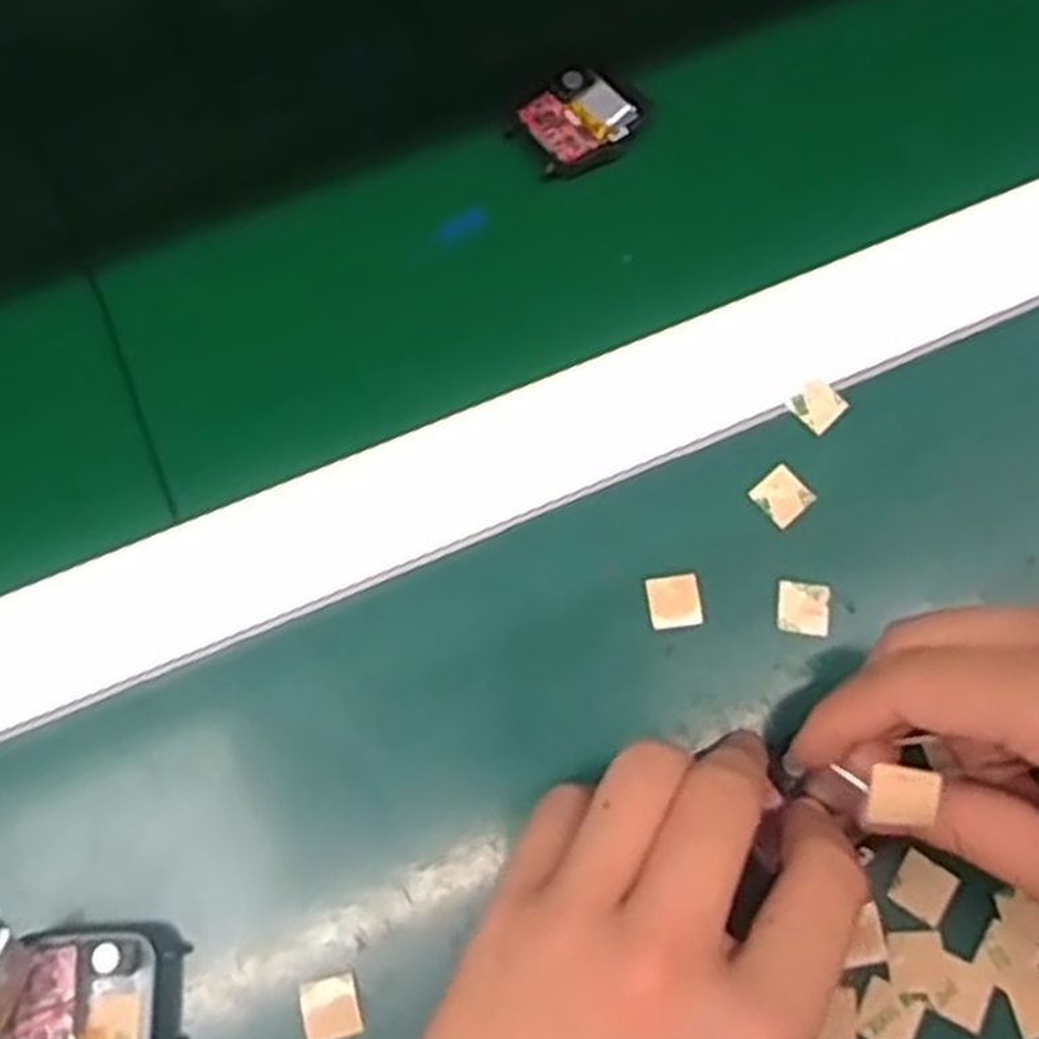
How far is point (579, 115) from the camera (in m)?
0.380
